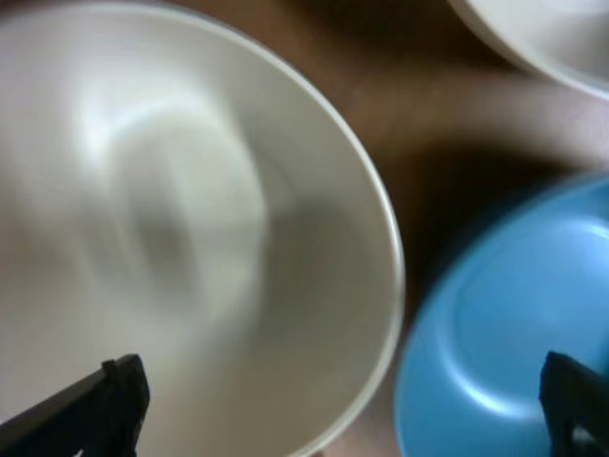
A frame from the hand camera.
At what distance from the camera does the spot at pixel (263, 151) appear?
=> Approximately 18.6 cm
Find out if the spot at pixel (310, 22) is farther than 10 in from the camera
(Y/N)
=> N
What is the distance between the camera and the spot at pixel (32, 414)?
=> Approximately 7.0 cm
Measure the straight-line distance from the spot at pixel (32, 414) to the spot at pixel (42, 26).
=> Approximately 11.5 cm
